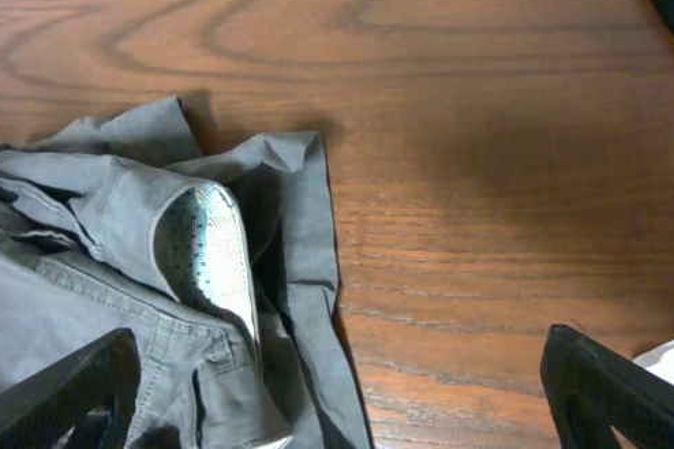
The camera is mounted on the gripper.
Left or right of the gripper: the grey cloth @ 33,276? Left
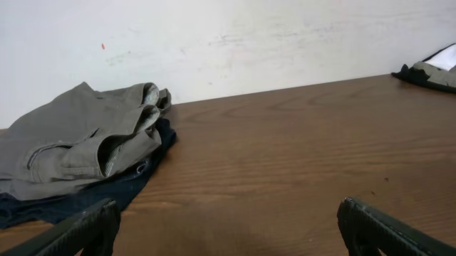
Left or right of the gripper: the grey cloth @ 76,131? Left
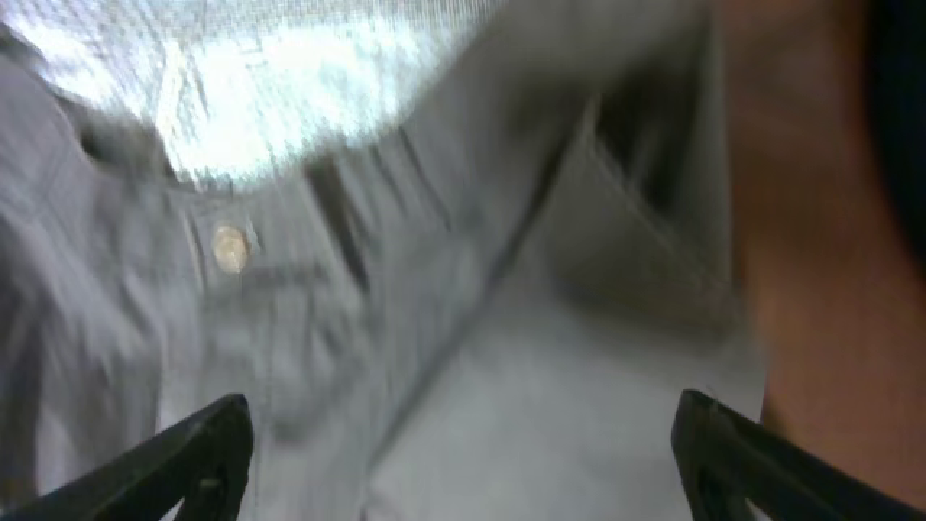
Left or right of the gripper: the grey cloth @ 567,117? Right
